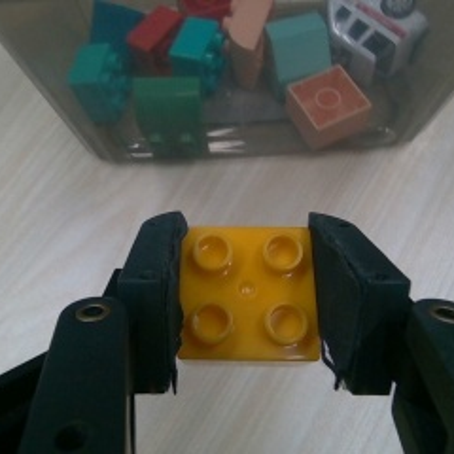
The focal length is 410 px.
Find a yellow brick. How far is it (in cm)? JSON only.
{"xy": [246, 288], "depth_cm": 10.0}
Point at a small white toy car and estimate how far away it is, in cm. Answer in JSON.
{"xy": [379, 27], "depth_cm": 14.6}
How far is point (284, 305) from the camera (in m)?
0.10
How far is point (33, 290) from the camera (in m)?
0.21
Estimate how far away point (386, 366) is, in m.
0.08
